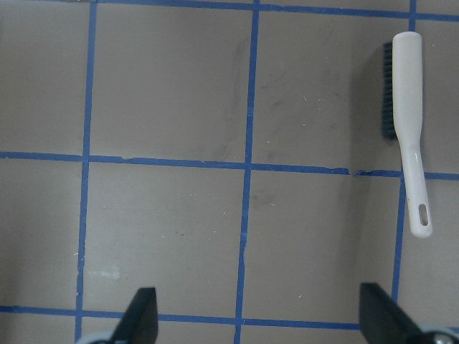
> From the fingertips, how would one move along the gripper's axes to arrive at the beige brush at pixel (407, 107) in centimeters? Return JSON. Positive means left and down and forward.
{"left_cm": -22.4, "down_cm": -11.5, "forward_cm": 30.3}
